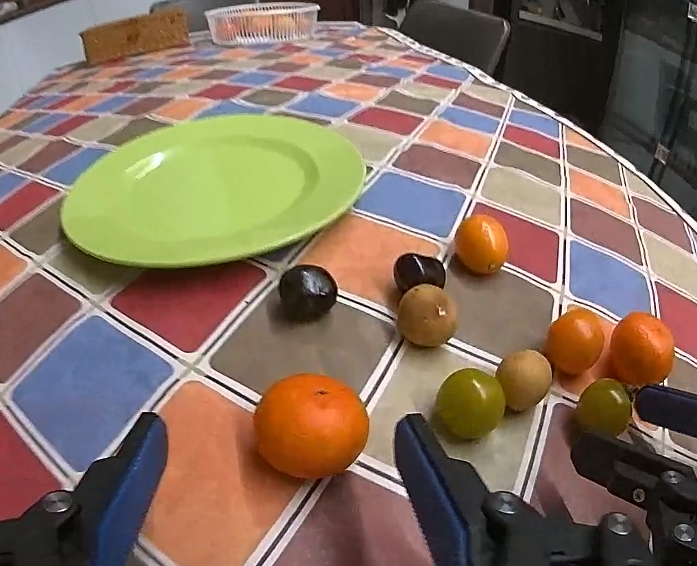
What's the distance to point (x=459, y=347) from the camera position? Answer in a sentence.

I'd estimate 0.199 metres.

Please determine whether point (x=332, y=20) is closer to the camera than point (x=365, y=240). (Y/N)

N

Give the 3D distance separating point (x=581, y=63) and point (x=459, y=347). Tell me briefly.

approx 2.597 metres

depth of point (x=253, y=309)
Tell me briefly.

Looks like 0.209 metres.

